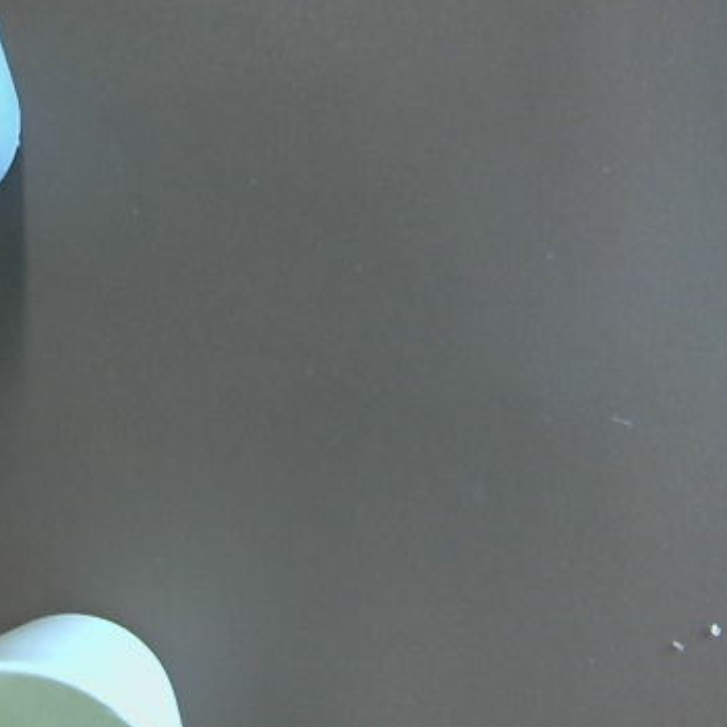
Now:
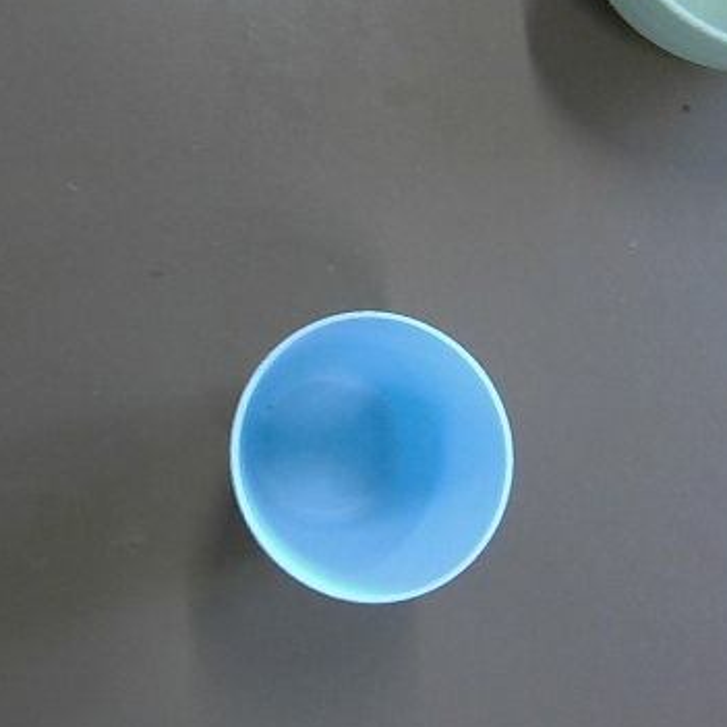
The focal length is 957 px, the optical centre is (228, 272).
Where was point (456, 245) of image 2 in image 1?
out of view
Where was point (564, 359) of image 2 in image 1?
[229, 22]
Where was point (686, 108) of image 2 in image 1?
out of view
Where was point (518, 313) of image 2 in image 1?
out of view
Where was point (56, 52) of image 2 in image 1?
out of view
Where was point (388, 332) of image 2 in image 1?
out of view
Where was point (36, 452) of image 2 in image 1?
out of view
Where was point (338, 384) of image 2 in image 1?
out of view
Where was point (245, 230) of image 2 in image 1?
out of view
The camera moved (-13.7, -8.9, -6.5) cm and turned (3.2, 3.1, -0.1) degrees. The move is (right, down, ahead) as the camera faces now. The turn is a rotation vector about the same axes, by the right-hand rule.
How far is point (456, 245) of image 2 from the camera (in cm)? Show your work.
Same point in image 1: out of view, so can't triangulate
Depth by eye ~ 35.4 cm
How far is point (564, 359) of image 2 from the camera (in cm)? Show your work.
Same point in image 1: (229, 22)
Lens distortion: small
With the camera's turn undone = (229, 22) rotated by (-3.2, -3.1, 0.1) degrees = (178, 78)
Shift in x = 178 - 564 = -386 px
Pixels from centre = 178 - 228 = -50 px
Depth = (focal length * move right - pixels from centre * move ahead) / shift = (957 * (-13.7) - (-50) * (-6.5)) / (-386) = (-13110.9 - 325) / (-386) = -13435.9 / (-386) = 34.8 cm
